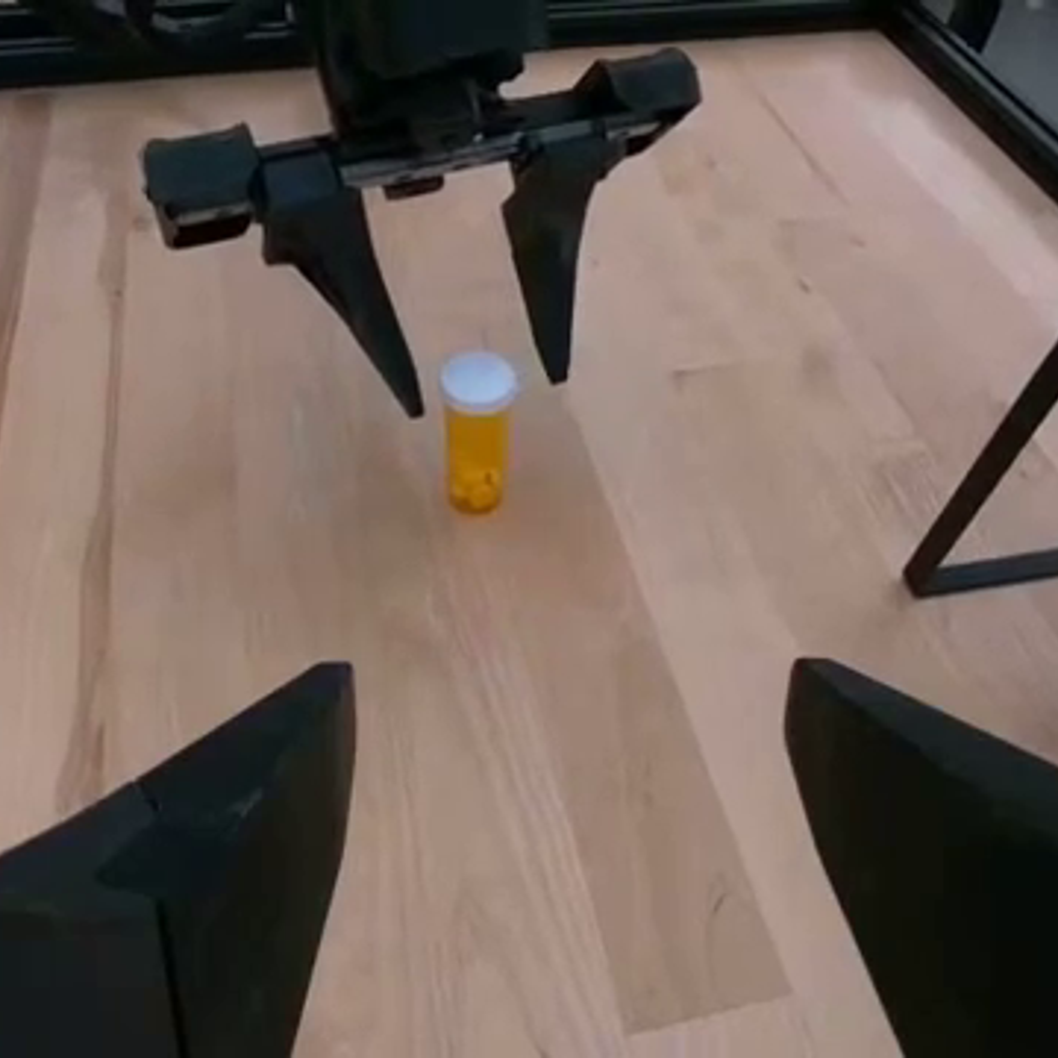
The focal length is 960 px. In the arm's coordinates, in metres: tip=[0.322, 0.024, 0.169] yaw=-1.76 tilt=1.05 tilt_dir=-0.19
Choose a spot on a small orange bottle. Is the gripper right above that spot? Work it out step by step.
Small orange bottle: at (477, 377)
Where the gripper would land: (521, 1048)
Error right in the picture ≈ -0.011 m
Error up in the picture ≈ 0.192 m
Picture right, in the arm's axes = (cos(yaw), sin(yaw)) = (cos(-1.76), sin(-1.76)) = (-0.188, -0.982)
Picture up, in the arm's axes = (-sin(yaw), cos(yaw)) = (0.982, -0.188)
Move = error right × picture right + error up × picture up = -0.011 × (-0.188, -0.982) + 0.192 × (0.982, -0.188) = (0.191, -0.025) m
Goal = tip + move = (0.322, 0.024) + (0.191, -0.025) = (0.513, -0.001) m
Distance to move = √(0.191² + (-0.025)²) = 0.193 m
Lined up (within 0.02 m)? 0.193 ≥ 0.02, so no
